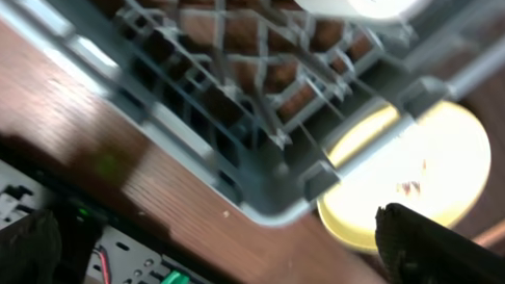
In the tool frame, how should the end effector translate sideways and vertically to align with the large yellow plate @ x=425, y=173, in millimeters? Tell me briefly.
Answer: You'd move 231 millimeters to the right and 153 millimeters down.
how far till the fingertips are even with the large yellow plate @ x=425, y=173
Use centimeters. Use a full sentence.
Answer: The gripper's remaining advance to be level with the large yellow plate @ x=425, y=173 is 22 centimeters.
